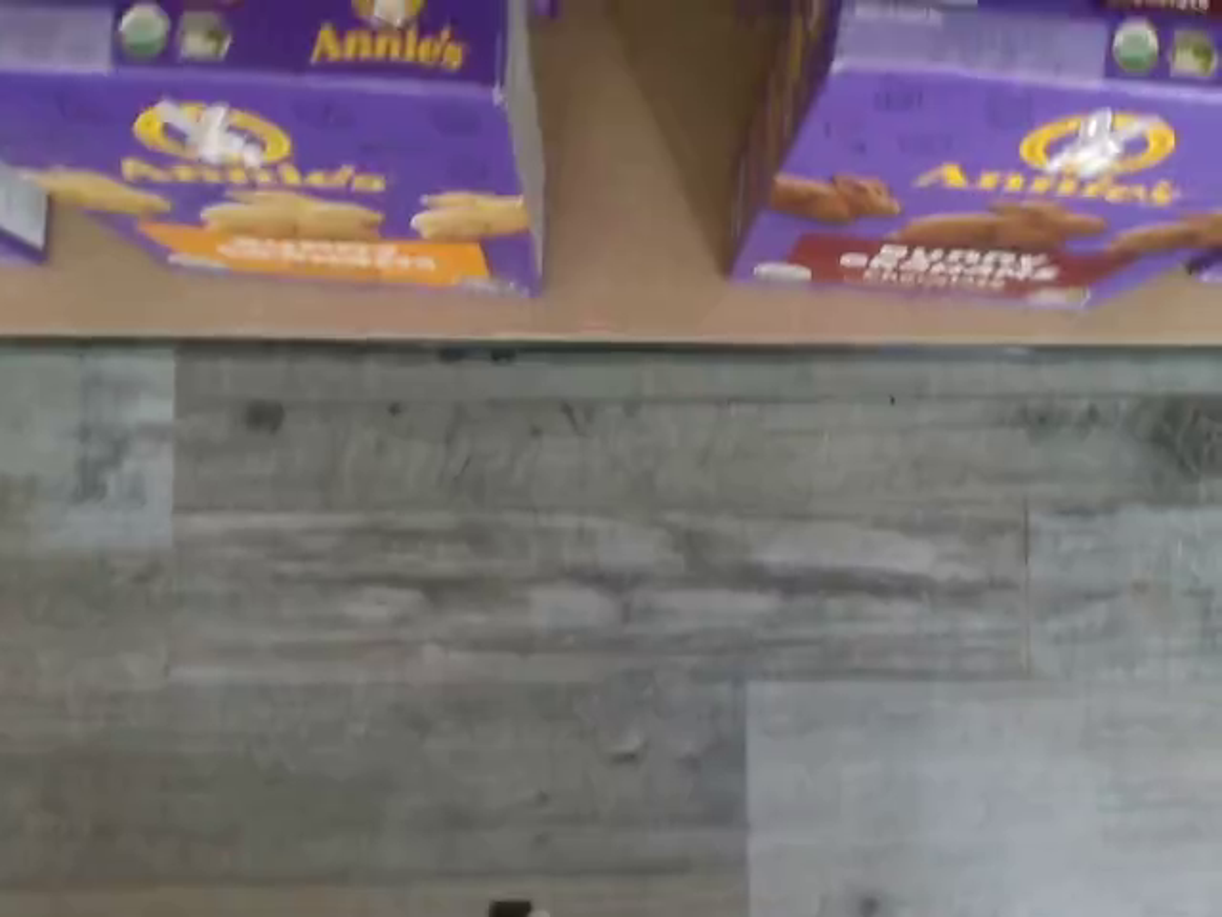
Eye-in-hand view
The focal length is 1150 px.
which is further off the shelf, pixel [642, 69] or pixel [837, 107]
pixel [837, 107]
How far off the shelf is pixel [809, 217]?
around 3.9in
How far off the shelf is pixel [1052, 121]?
around 7.2in
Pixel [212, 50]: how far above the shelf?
around 7.8in
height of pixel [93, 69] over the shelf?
around 7.7in
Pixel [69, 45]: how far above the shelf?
around 7.8in
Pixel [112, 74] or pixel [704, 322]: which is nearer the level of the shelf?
pixel [704, 322]
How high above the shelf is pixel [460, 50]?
around 7.9in
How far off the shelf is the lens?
around 17.4in
